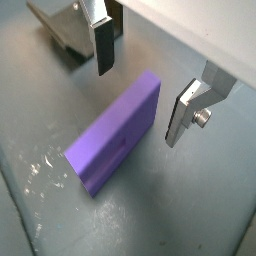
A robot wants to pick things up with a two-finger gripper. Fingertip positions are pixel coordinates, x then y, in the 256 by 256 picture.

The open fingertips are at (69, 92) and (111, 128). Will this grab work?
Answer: No

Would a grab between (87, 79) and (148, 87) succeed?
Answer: No

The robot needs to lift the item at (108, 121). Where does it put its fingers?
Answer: [[96, 115], [146, 160]]

